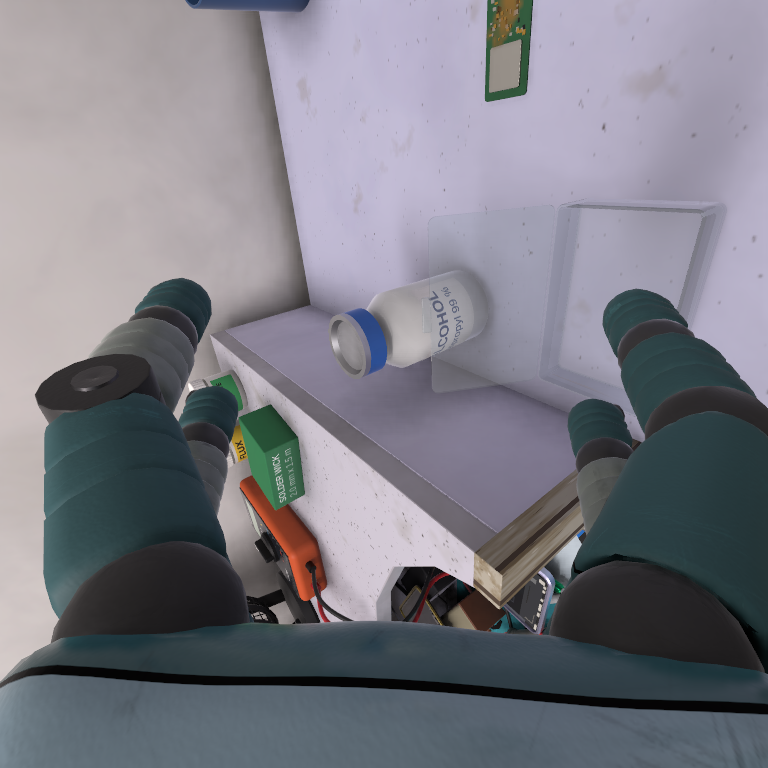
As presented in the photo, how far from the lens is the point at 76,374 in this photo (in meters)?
0.073

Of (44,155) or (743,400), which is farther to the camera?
(44,155)

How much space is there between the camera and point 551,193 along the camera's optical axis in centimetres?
22.9

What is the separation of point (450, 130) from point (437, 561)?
26.1 cm

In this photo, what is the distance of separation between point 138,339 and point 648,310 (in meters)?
0.115

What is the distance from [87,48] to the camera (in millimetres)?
342

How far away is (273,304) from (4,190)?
0.836 feet

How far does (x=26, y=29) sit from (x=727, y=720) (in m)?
0.511

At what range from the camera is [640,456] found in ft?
0.206

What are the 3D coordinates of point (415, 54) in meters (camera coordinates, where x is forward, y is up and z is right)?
(0.268, 0.213, 0.020)

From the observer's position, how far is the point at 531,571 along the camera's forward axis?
19.2 centimetres

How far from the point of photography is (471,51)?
0.777 feet

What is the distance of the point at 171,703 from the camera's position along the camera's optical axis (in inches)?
1.20

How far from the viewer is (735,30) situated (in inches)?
6.02

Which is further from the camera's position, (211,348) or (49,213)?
(211,348)

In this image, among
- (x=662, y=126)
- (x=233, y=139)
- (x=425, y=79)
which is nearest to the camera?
(x=662, y=126)

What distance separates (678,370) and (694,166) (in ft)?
0.506

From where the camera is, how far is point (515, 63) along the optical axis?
0.714 feet

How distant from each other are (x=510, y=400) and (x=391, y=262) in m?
0.162

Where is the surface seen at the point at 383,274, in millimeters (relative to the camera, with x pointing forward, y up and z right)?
(380, 100, 0)

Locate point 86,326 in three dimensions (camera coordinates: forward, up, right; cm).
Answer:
(40.7, 5.6, -29.2)

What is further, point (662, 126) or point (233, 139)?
point (233, 139)

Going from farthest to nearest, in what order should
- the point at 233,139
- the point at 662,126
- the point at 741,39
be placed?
the point at 233,139, the point at 662,126, the point at 741,39
